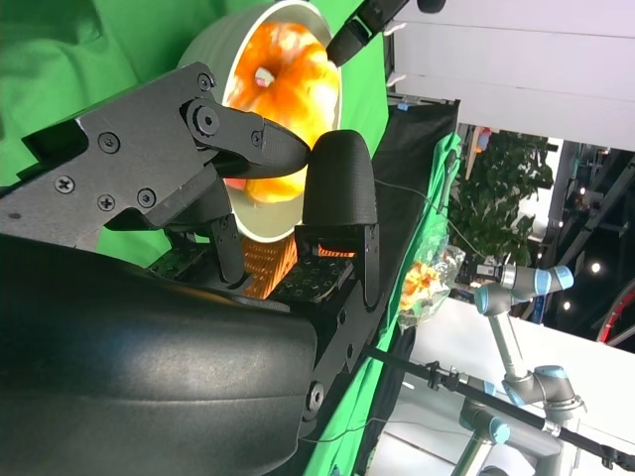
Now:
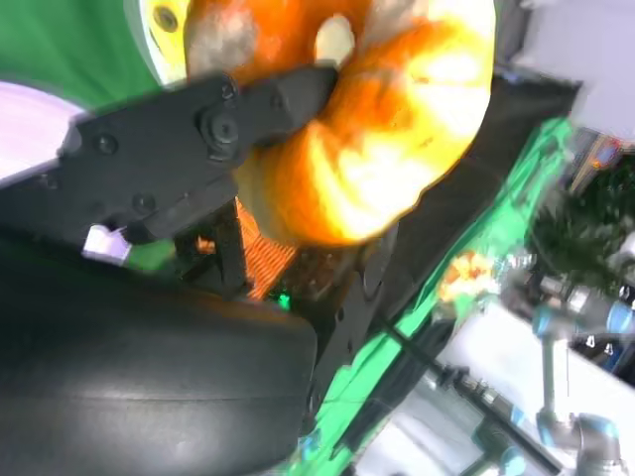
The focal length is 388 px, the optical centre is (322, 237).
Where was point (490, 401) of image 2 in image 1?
[464, 383]
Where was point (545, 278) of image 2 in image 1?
[478, 266]
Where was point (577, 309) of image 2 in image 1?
[511, 285]
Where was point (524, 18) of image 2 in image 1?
[389, 45]
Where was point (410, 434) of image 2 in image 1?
[404, 439]
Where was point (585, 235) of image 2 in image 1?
[488, 211]
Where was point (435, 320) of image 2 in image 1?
[403, 330]
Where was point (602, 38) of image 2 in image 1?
[455, 52]
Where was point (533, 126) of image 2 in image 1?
[434, 145]
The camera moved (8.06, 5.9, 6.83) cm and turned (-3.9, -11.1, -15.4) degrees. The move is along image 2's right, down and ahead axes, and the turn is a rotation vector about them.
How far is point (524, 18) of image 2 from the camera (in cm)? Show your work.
Match in image 1: (389, 45)
Lens distortion: small
With the camera's turn undone = (389, 45) rotated by (3.9, 11.1, 15.4) degrees = (533, 35)
Shift in y = 35 - 18 = 17 px
Pixels from centre = 35 - 237 = -202 px
Depth = (focal length * move down - pixels from centre * move ahead) / shift = (388 * 5.9 - (-202) * 6.83) / 17 = (2289.2 - (-1379.66)) / 17 = 3668.86 / 17 = 215.8 cm
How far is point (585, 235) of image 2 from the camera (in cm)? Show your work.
Match in image 1: (488, 211)
Lens distortion: small
With the camera's turn undone = (488, 211) rotated by (3.9, 11.1, 15.4) degrees = (591, 241)
Shift in x = 591 - 585 = 6 px, too small to triangulate
Estimated depth: about 346.8 cm
